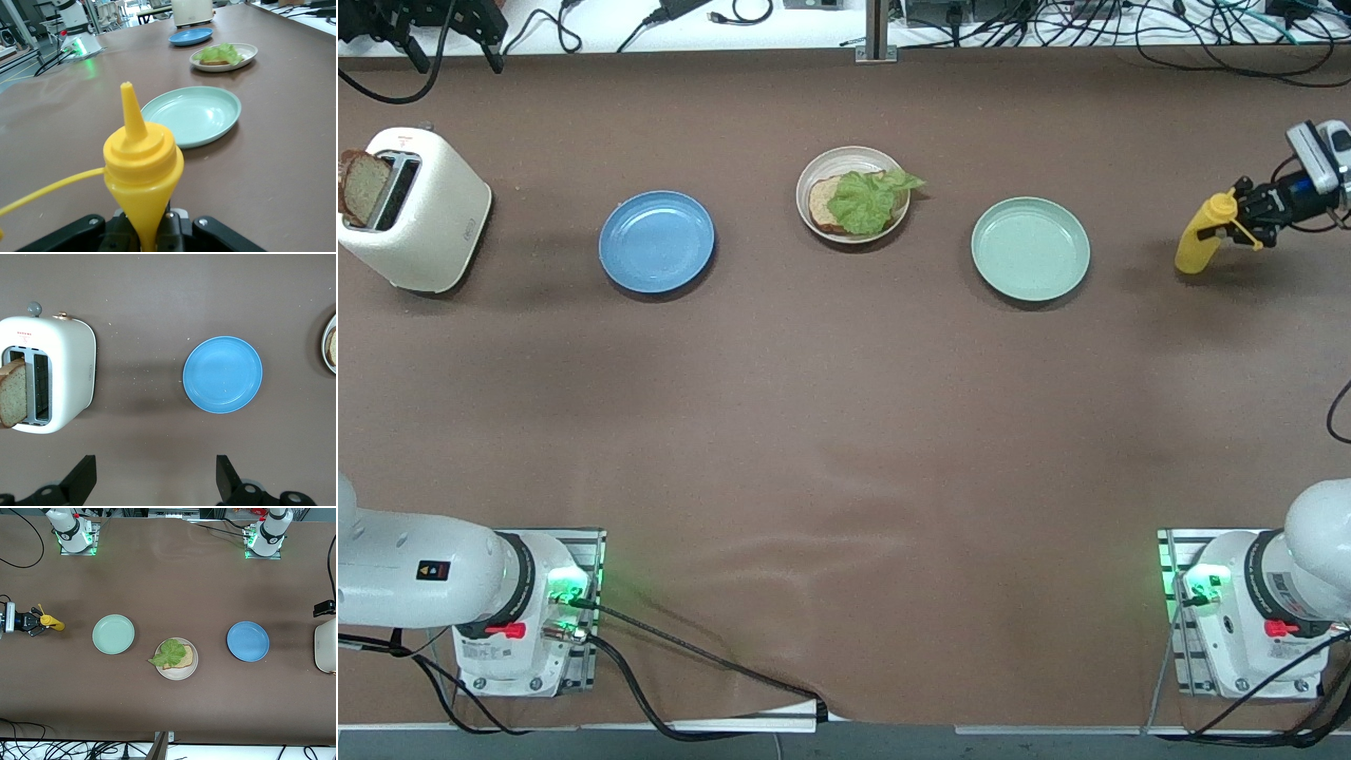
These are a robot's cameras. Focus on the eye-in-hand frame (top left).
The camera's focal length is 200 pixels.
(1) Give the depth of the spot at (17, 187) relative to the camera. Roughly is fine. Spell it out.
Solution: thirty-five centimetres
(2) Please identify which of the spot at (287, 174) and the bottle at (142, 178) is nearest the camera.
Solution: the bottle at (142, 178)
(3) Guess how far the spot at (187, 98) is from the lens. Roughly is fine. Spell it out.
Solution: forty-six centimetres
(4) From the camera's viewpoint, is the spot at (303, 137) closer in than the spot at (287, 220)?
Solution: no
